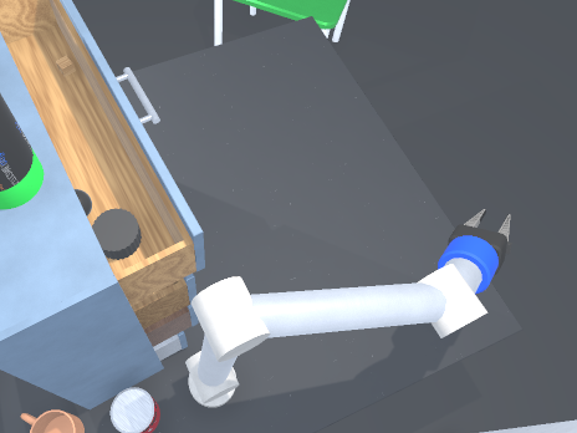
Question: Let me know the depth of the spot at pixel x=216, y=117. I need it in millimeters.
Answer: 1286 millimeters

Question: Does the camera see the spot at pixel x=310, y=337 at a greater distance than the spot at pixel x=49, y=294? Reply YES or NO.
Answer: YES

Question: What's the spatial distance between the spot at pixel x=216, y=117 and the spot at pixel x=168, y=91 in millimeters?
Answer: 146 millimeters

Question: Looking at this photo, what's the depth of the spot at pixel x=103, y=377 in millimeters?
Answer: 838 millimeters

Question: For the spot at pixel x=168, y=91 and the spot at pixel x=123, y=25, which is farther from the camera?
Answer: the spot at pixel x=123, y=25

Question: Along the viewing direction, how far away is the spot at pixel x=168, y=349 in millimeters?
Answer: 981 millimeters

